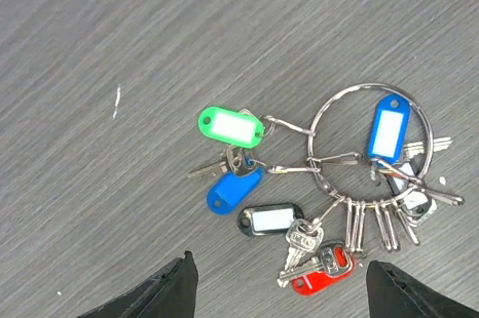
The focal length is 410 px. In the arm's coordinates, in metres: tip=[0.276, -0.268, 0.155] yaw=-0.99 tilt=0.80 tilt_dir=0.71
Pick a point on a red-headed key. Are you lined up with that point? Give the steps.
Red-headed key: at (314, 282)
Spot straight below the gripper: (313, 229)
Error right in the image: about 0.001 m
Error up in the image: about -0.039 m
Image right, in the arm's axes = (cos(yaw), sin(yaw)) = (cos(-0.99), sin(-0.99)) = (0.549, -0.836)
Image up, in the arm's axes = (-sin(yaw), cos(yaw)) = (0.836, 0.549)
Move = error right * image right + error up * image up = 0.001 * (0.549, -0.836) + (-0.039) * (0.836, 0.549) = (-0.032, -0.022) m
New position = tip + move = (0.276, -0.268) + (-0.032, -0.022) = (0.244, -0.290) m
Distance to move = sqrt((-0.032)^2 + (-0.022)^2) = 0.039 m
Lined up (within 0.02 m)? 0.039 >= 0.02, so no
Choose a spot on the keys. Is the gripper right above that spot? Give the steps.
Keys: at (319, 236)
Spot straight below the gripper: (313, 229)
Error right in the image: about 0.005 m
Error up in the image: about -0.006 m
Image right, in the arm's axes = (cos(yaw), sin(yaw)) = (cos(-0.99), sin(-0.99)) = (0.549, -0.836)
Image up, in the arm's axes = (-sin(yaw), cos(yaw)) = (0.836, 0.549)
Move = error right * image right + error up * image up = 0.005 * (0.549, -0.836) + (-0.006) * (0.836, 0.549) = (-0.002, -0.007) m
New position = tip + move = (0.276, -0.268) + (-0.002, -0.007) = (0.274, -0.275) m
Distance to move = sqrt((-0.002)^2 + (-0.007)^2) = 0.007 m
Lined up (within 0.02 m)? 0.007 < 0.02, so yes
